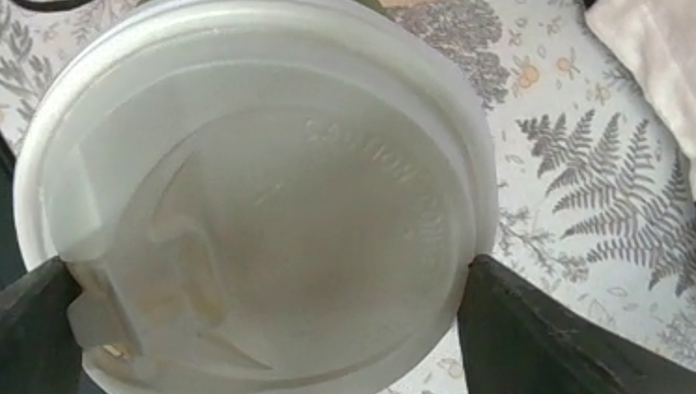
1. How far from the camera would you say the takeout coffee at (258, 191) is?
0.134m
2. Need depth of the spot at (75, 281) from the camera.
0.135m
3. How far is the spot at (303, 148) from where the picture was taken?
0.131m
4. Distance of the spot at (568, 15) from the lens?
0.574m
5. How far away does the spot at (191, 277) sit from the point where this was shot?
0.139m
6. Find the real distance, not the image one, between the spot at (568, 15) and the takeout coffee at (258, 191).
0.487m
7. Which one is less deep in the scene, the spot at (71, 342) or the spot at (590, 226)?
the spot at (71, 342)
